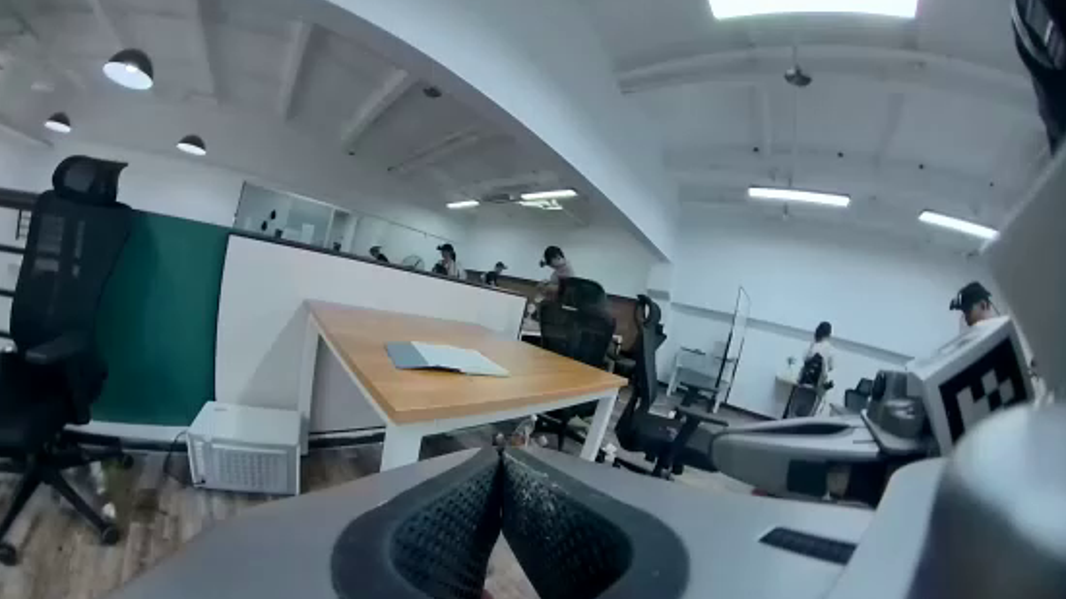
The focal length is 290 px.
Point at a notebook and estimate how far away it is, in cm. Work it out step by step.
Position in the image: (444, 359)
Edges: (388, 353), (494, 363)
Apparent span = √((494 − 388)² + (363 − 353)²) = 106 px
Physical span ≈ 30.9 cm
Distance from the camera = focal length × physical span / apparent span = 290 × 30.9 / 106 = 84.5 cm
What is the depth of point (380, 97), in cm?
390.7
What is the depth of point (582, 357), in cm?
174.5
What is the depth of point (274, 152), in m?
4.706
